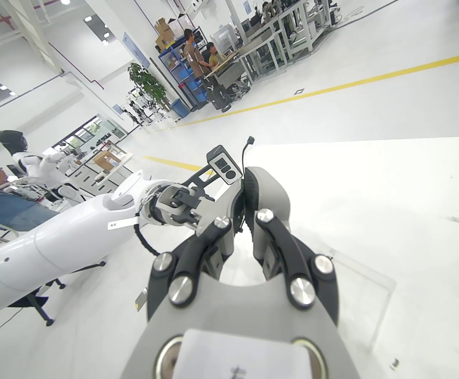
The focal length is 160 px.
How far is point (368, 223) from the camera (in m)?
0.285
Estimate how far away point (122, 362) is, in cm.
115.9
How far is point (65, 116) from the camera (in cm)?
493.6
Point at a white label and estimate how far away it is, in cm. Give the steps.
Position in the image: (208, 354)
Edge pixels: (179, 354), (308, 354)
Apparent size = 308 - 179 = 129 px
Actual size ~ 3.6 cm
Distance from the camera = focal length * actual size / apparent size = 160 * 3.6 / 129 = 4.5 cm
